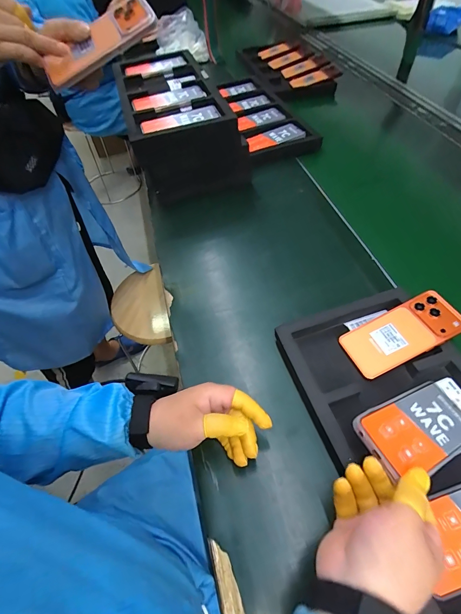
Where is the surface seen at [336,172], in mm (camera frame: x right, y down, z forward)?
(507, -644, 1562)

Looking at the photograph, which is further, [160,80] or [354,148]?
[354,148]

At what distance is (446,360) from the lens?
1.466 ft

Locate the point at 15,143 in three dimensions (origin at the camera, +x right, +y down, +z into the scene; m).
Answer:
(-0.364, -0.277, 0.553)

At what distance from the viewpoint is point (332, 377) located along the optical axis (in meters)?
0.446

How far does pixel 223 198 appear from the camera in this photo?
783 millimetres

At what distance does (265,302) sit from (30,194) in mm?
457

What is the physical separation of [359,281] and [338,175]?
1.200 metres

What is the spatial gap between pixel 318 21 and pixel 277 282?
1.652m

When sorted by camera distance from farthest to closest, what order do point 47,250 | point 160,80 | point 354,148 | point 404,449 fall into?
1. point 354,148
2. point 160,80
3. point 47,250
4. point 404,449

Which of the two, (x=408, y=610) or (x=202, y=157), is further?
(x=202, y=157)

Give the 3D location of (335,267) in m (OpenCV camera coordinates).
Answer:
(0.192, -0.072, 0.597)

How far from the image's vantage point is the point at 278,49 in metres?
1.308

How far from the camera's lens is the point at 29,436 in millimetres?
351

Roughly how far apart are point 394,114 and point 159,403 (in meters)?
2.137

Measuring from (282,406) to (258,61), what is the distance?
1408mm

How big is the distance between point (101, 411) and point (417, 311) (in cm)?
45.5

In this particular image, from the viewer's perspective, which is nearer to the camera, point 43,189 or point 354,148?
point 43,189

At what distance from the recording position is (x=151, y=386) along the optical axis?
437 millimetres

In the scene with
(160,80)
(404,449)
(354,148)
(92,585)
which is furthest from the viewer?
(354,148)

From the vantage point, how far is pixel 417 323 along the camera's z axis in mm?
474

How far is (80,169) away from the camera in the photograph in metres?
0.731

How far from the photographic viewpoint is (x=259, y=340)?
1.724 ft
